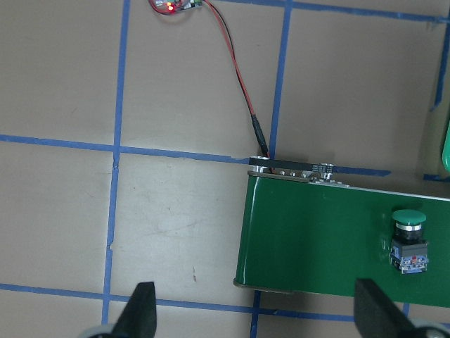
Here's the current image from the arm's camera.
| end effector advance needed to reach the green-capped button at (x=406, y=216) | 269 millimeters |
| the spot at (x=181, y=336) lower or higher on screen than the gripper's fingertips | Lower |
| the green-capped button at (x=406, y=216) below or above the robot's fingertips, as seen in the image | Above |
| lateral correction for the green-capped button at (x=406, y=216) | Right |
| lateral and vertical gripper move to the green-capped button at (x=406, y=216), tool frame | Right: 223 millimeters, down: 34 millimeters |
